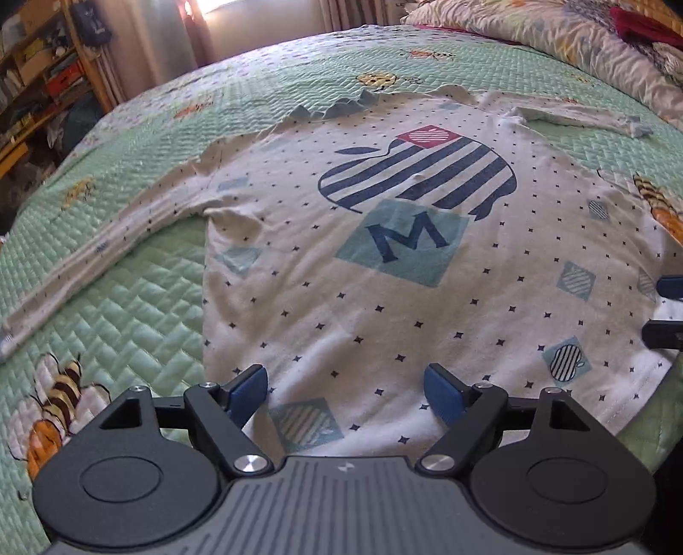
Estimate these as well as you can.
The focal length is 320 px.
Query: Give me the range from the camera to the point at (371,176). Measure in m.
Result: 0.250 m.
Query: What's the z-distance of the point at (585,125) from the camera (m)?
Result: 0.304 m.
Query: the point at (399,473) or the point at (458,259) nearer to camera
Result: The point at (399,473).
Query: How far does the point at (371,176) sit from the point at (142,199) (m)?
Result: 0.264 m.
